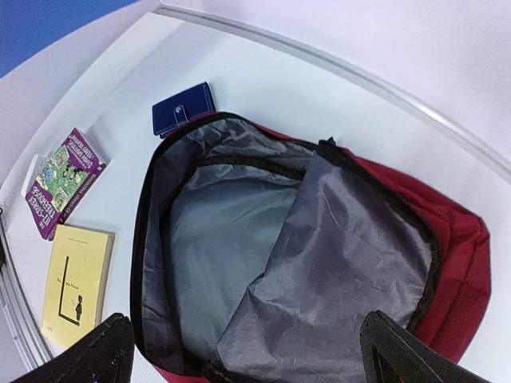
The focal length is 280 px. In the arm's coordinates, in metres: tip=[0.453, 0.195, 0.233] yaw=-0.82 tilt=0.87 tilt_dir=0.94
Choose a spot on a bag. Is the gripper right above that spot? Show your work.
Bag: pixel (281, 250)
Where the gripper would land: (291, 309)
Gap right in the picture ≈ -0.008 m
Gap up in the picture ≈ 0.059 m
Picture right, in the arm's axes = (cos(yaw), sin(yaw)) = (cos(-0.82), sin(-0.82)) = (0.682, -0.731)
Picture up, in the arm's axes = (-sin(yaw), cos(yaw)) = (0.731, 0.682)
Move = gap right × picture right + gap up × picture up = -0.008 × (0.682, -0.731) + 0.059 × (0.731, 0.682) = (0.038, 0.046) m
Goal = tip + move = (0.453, 0.195) + (0.038, 0.046) = (0.491, 0.241) m
Distance to move = √(0.038² + 0.046²) = 0.060 m
Lined up (within 0.02 m)? 0.060 ≥ 0.02, so no
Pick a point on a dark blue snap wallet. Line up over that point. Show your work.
Dark blue snap wallet: pixel (185, 107)
Where the gripper would land: (291, 309)
Gap right in the picture ≈ -0.156 m
Gap up in the picture ≈ 0.303 m
Picture right, in the arm's axes = (cos(yaw), sin(yaw)) = (cos(-0.82), sin(-0.82)) = (0.682, -0.731)
Picture up, in the arm's axes = (-sin(yaw), cos(yaw)) = (0.731, 0.682)
Move = gap right × picture right + gap up × picture up = -0.156 × (0.682, -0.731) + 0.303 × (0.731, 0.682) = (0.115, 0.321) m
Goal = tip + move = (0.453, 0.195) + (0.115, 0.321) = (0.568, 0.516) m
Distance to move = √(0.115² + 0.321²) = 0.341 m
Lined up before moving (within 0.02 m)? 0.341 ≥ 0.02, so no
